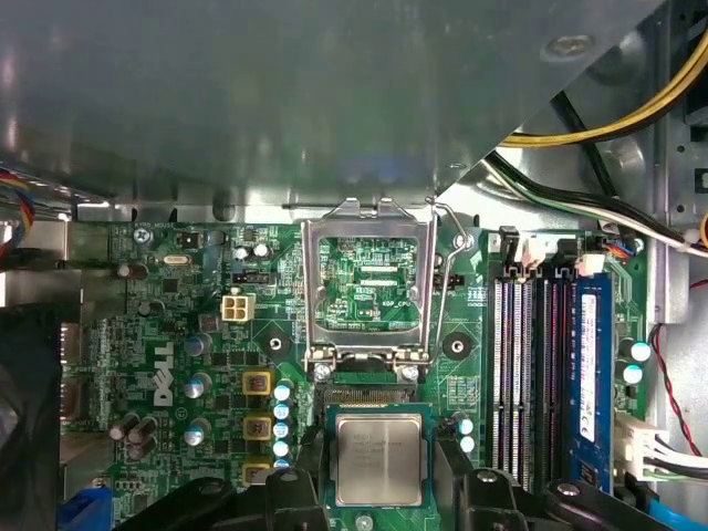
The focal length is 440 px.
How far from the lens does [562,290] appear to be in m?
0.174

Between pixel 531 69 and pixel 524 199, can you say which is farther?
pixel 524 199

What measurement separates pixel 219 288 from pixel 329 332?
0.049m

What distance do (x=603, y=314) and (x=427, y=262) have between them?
64 mm

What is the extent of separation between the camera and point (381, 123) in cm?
8.4

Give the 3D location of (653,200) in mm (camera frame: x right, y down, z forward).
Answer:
(133, -31, 192)

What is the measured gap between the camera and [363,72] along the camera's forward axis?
6.3 cm

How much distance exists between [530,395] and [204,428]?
5.29 inches

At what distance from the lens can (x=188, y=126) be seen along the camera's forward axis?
8.8 centimetres

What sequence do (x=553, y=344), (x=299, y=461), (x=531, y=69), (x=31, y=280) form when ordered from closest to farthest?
(x=531, y=69) → (x=299, y=461) → (x=31, y=280) → (x=553, y=344)

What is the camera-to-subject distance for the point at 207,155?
110 mm

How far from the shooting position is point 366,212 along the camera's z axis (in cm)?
15.8

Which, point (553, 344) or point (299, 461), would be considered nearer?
point (299, 461)

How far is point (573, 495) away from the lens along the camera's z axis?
102 millimetres

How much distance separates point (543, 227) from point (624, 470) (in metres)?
0.102

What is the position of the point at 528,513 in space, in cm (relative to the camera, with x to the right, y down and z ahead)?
(4.1, 5.7, 10.2)

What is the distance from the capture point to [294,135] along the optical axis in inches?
3.62

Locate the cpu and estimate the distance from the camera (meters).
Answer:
(378, 464), 0.150 meters

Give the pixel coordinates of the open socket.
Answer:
(371,395)
